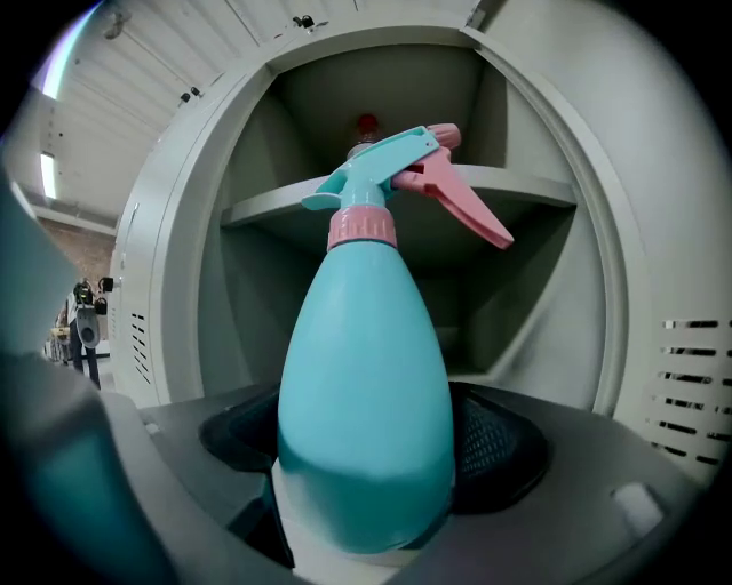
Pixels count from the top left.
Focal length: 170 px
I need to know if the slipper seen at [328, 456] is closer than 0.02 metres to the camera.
not found
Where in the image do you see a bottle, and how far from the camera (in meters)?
[367, 376], 0.05 metres
